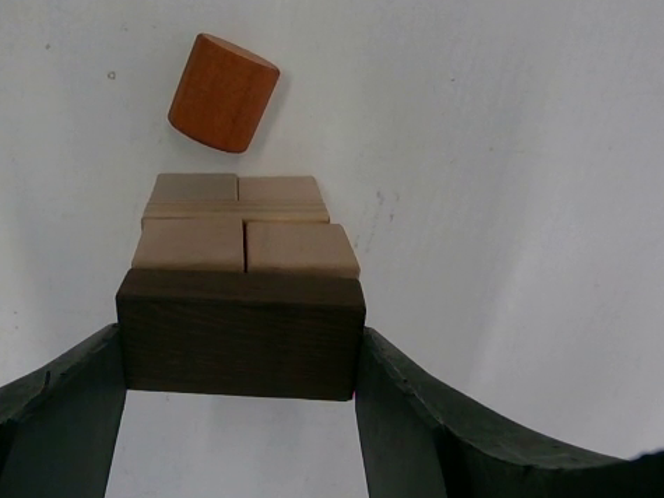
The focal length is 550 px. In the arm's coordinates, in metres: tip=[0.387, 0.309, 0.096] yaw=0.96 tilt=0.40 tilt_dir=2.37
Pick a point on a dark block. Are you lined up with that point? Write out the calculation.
Dark block: pixel (278, 336)
Where the gripper would land: (240, 335)
Offset right in the image: about 0.010 m
Offset up in the image: about 0.007 m
Image right, in the arm's axes = (cos(yaw), sin(yaw)) = (cos(0.96), sin(0.96)) = (0.574, 0.819)
Image up, in the arm's axes = (-sin(yaw), cos(yaw)) = (-0.819, 0.574)
Move = offset right * image right + offset up * image up = 0.010 * (0.574, 0.819) + 0.007 * (-0.819, 0.574) = (0.000, 0.012) m
Goal = tip + move = (0.387, 0.309) + (0.000, 0.012) = (0.387, 0.321) m
Distance to move = sqrt(0.000^2 + 0.012^2) = 0.012 m
Lined up (within 0.02 m)? 0.012 < 0.02, so yes
